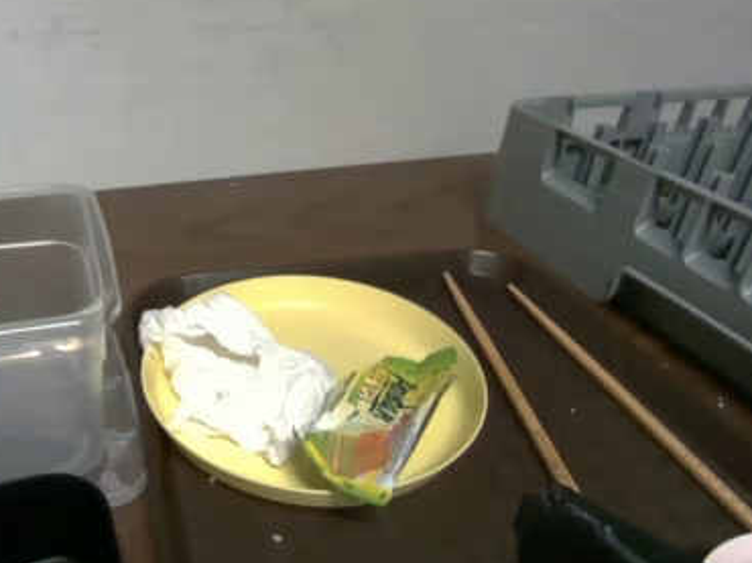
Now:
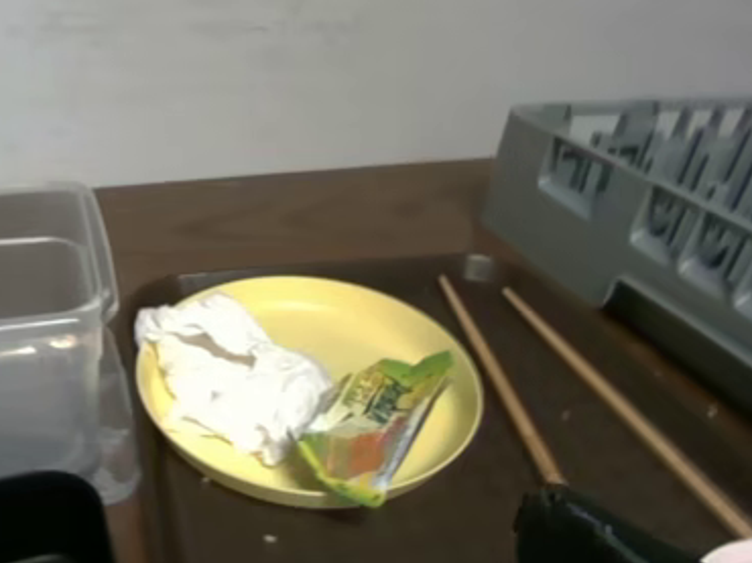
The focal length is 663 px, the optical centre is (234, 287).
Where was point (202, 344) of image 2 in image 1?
[206, 345]
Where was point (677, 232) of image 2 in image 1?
[683, 223]
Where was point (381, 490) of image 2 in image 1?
[387, 488]
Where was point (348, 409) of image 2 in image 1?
[353, 407]
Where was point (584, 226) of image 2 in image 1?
[588, 219]
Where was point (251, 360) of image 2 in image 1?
[255, 360]
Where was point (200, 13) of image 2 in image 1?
[199, 13]
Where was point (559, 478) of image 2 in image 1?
[567, 472]
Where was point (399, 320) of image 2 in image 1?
[403, 317]
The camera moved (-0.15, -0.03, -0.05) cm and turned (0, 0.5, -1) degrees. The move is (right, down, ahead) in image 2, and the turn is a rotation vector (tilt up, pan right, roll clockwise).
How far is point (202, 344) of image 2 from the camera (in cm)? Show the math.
Same point in image 1: (206, 345)
Lens distortion: small
Corrected for the turn = (206, 345) rotated by (0, -0.5, 1) degrees = (199, 344)
Parallax in x = 199 - 202 = -3 px, too small to triangulate
Estimated depth: about 36.1 cm
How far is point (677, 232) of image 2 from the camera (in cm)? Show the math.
Same point in image 1: (683, 223)
Lens distortion: small
Corrected for the turn = (683, 223) rotated by (0, -0.5, 1) degrees = (676, 231)
Parallax in x = 676 - 677 = -1 px, too small to triangulate
Estimated depth: about 40.6 cm
